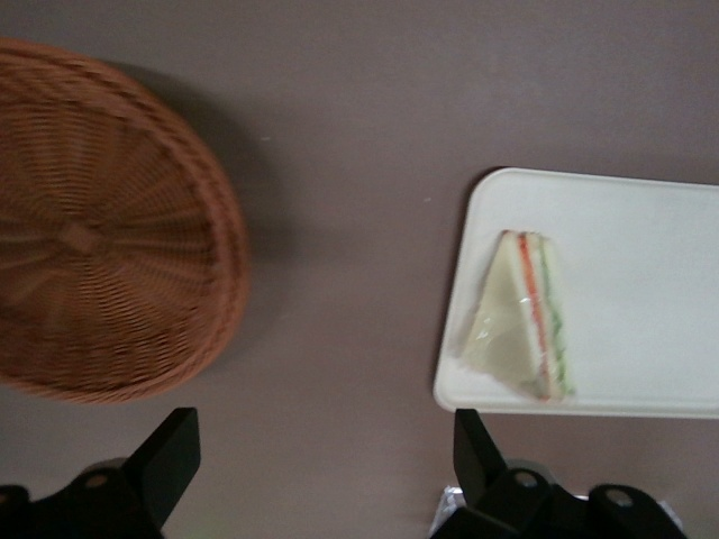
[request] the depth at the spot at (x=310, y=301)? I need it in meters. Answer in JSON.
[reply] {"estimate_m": 0.422}
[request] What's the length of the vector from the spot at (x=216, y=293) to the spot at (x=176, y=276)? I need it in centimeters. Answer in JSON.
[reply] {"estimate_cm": 4.4}
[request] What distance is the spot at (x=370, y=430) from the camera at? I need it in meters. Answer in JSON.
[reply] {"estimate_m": 0.494}
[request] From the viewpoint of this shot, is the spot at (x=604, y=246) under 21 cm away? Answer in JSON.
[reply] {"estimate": false}
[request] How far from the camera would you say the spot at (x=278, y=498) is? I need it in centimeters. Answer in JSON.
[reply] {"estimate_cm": 53.0}
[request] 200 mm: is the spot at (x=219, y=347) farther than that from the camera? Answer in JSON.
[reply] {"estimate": true}
